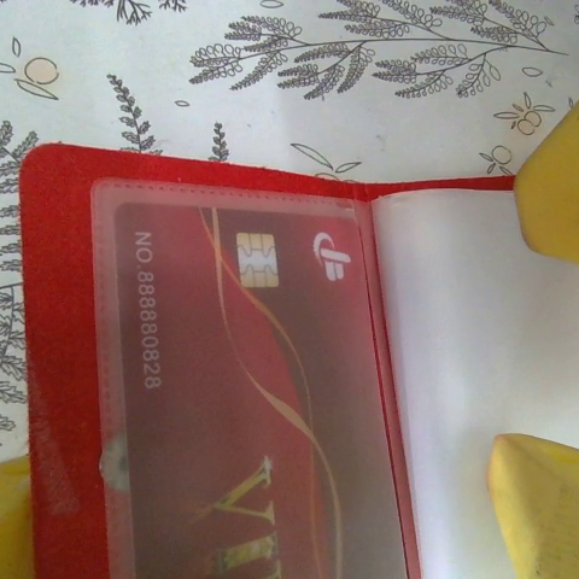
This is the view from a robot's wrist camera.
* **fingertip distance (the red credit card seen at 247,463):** 14 mm.
